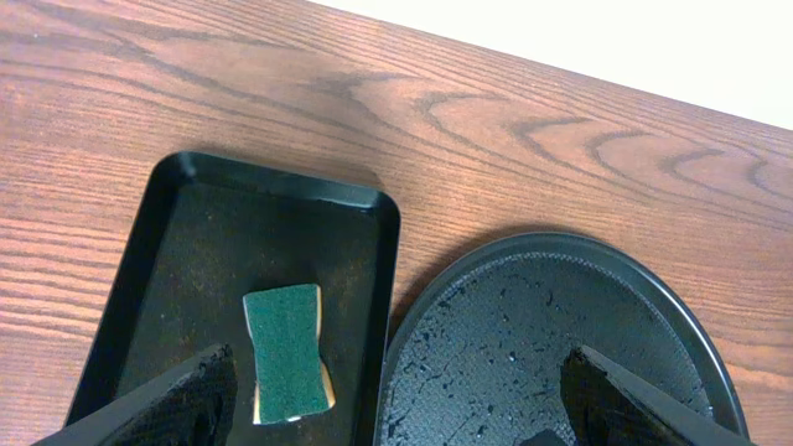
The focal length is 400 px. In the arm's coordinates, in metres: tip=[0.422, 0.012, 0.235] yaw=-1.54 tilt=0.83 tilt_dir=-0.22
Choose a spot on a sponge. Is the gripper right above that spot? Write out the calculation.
Sponge: at (293, 395)
Going straight down, the gripper lands at: (317, 365)
Error right in the picture ≈ -0.016 m
Error up in the picture ≈ -0.020 m
Picture right, in the arm's axes = (cos(yaw), sin(yaw)) = (cos(-1.54), sin(-1.54)) = (0.031, -1.000)
Picture up, in the arm's axes = (-sin(yaw), cos(yaw)) = (1.000, 0.031)
Move = error right * picture right + error up * picture up = -0.016 * (0.031, -1.000) + (-0.020) * (1.000, 0.031) = (-0.020, 0.015) m
Target = tip + move = (0.422, 0.012) + (-0.020, 0.015) = (0.402, 0.027) m
Length of the move = sqrt((-0.020)^2 + 0.015^2) = 0.025 m
Lined up (within 0.02 m)? 0.025 >= 0.02, so no
